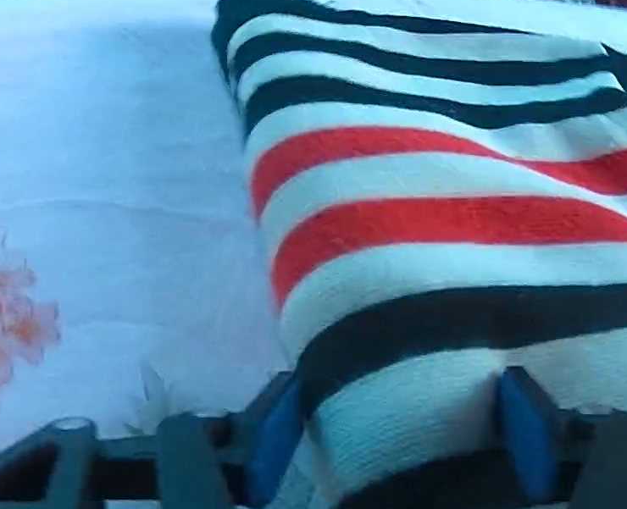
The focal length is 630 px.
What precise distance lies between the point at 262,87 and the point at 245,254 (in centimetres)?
6.3

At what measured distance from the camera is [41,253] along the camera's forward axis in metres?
0.212

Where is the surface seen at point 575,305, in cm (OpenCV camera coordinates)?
(7.0, 1.4, 15.8)

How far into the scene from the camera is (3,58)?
0.950 ft

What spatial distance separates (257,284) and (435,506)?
0.111 metres

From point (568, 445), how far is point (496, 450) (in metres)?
0.033

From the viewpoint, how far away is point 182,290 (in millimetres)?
210

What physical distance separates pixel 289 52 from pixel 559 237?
134 millimetres

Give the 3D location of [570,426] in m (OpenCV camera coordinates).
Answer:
(0.044, 0.030, 0.100)

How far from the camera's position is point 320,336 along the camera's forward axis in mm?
153

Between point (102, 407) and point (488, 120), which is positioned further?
point (488, 120)

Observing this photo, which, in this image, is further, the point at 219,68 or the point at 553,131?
the point at 219,68

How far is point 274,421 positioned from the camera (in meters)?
0.119

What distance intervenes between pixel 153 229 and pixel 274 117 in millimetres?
60

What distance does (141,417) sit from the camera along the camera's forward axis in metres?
0.178

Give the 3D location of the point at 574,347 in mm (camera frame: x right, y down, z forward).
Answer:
(66, 24, 150)

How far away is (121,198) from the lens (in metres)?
0.234

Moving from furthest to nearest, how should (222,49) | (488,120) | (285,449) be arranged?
(222,49) > (488,120) > (285,449)

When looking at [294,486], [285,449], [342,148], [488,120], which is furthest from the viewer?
[488,120]

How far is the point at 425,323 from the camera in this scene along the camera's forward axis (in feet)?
0.481

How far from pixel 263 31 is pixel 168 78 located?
0.183 feet

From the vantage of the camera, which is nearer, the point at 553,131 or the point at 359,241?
the point at 359,241

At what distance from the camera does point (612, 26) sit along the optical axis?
41.8cm
